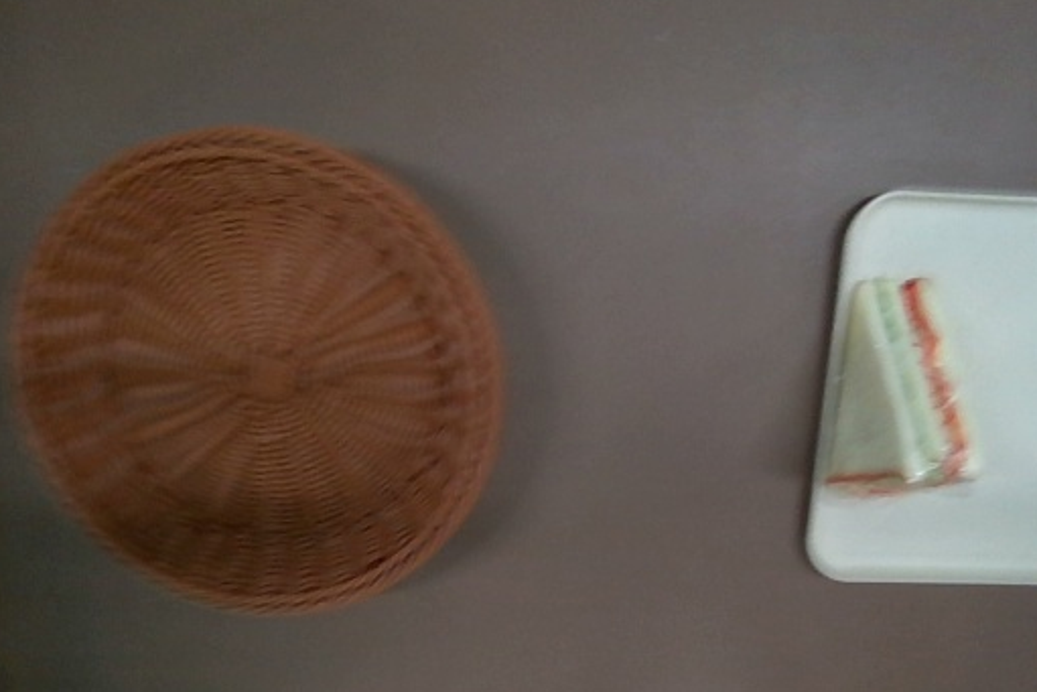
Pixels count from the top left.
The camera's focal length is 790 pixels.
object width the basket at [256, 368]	28.6 centimeters
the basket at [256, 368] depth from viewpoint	51.8 centimeters
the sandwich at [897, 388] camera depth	48.7 centimeters
